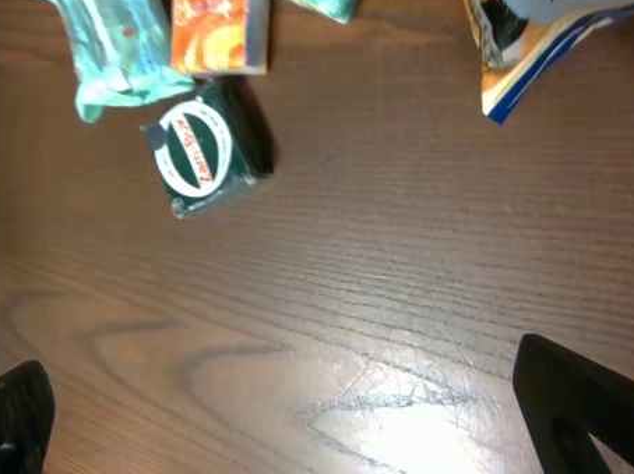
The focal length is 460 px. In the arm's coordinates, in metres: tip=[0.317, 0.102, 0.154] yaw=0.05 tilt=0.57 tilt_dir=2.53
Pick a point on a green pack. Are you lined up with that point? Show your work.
Green pack: pixel (200, 148)
Spot straight below the gripper: (411, 262)
Gap right in the picture ~ -0.117 m
Gap up in the picture ~ 0.061 m
Picture right, in the arm's axes = (cos(yaw), sin(yaw)) = (cos(0.05), sin(0.05)) = (0.999, 0.050)
Picture up, in the arm's axes = (-sin(yaw), cos(yaw)) = (-0.050, 0.999)
Move = gap right * picture right + gap up * picture up = -0.117 * (0.999, 0.050) + 0.061 * (-0.050, 0.999) = (-0.120, 0.055) m
Target = tip + move = (0.317, 0.102) + (-0.120, 0.055) = (0.197, 0.157) m
Length of the move = sqrt((-0.120)**2 + 0.055**2) = 0.132 m
Lined up (within 0.02 m)? 0.132 >= 0.02, so no
